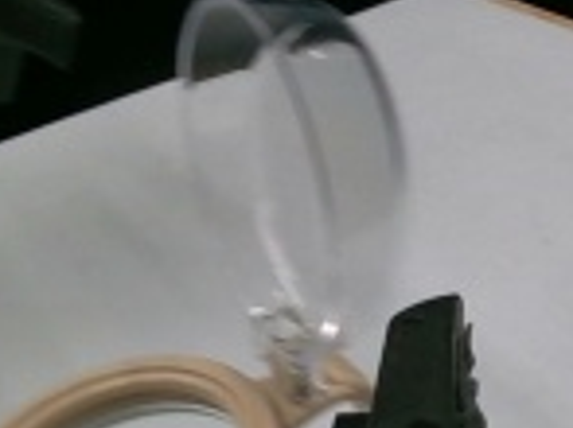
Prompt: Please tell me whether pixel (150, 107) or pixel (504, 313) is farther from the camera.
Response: Pixel (150, 107).

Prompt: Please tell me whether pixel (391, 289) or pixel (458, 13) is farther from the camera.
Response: Pixel (458, 13).

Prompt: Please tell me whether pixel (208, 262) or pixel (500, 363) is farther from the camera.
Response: Pixel (208, 262).

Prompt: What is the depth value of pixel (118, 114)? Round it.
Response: Estimated at 60 cm.

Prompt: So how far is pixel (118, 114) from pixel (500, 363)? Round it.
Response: That's roughly 36 cm.

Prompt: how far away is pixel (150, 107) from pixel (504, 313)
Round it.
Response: ~33 cm

